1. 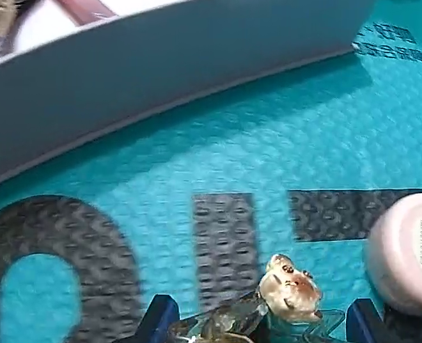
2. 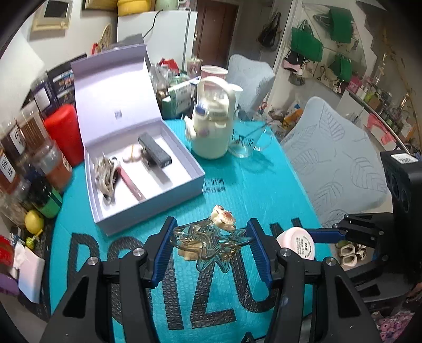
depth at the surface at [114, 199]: 294 mm
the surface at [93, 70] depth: 289 mm
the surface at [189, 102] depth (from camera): 544 mm
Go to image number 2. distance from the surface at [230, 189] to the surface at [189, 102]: 375 mm
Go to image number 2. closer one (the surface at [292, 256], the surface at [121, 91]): The surface at [292, 256]
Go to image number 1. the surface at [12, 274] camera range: 135 mm
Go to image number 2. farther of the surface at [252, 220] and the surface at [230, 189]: The surface at [230, 189]
